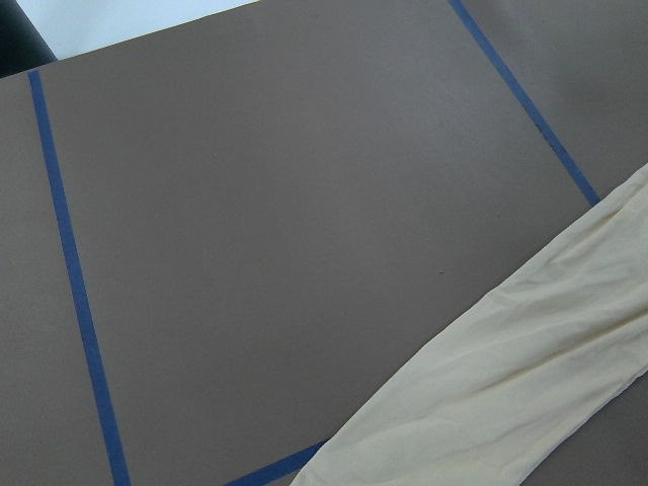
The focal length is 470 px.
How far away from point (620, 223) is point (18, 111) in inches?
20.31

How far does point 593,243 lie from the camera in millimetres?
363

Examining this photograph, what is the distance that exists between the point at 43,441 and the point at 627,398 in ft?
1.31

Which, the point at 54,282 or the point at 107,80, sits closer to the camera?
the point at 54,282

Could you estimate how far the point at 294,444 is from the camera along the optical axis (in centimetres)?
31.4

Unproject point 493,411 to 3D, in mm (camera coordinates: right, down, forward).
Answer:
(115, 112, 319)

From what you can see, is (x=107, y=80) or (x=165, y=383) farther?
(x=107, y=80)

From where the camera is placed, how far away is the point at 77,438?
316 mm

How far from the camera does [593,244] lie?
36.3 centimetres

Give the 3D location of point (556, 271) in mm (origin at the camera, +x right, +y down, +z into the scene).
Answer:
(175, 20, 355)

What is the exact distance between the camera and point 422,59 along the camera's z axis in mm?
436

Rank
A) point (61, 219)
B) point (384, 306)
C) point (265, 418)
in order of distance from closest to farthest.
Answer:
point (265, 418) < point (384, 306) < point (61, 219)

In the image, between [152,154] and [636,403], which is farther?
[152,154]

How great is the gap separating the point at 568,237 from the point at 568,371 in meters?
0.10

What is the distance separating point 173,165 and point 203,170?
26 millimetres

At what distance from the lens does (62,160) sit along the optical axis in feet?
1.30

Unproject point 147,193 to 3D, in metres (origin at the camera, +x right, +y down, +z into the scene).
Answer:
(-0.145, -0.042, 0.385)

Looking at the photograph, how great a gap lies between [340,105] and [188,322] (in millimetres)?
225

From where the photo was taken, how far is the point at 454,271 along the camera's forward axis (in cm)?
35.9

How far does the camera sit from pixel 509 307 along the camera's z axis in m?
0.35

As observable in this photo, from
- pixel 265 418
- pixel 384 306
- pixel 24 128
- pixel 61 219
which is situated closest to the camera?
pixel 265 418

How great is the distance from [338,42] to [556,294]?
0.963ft

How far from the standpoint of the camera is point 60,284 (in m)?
0.36
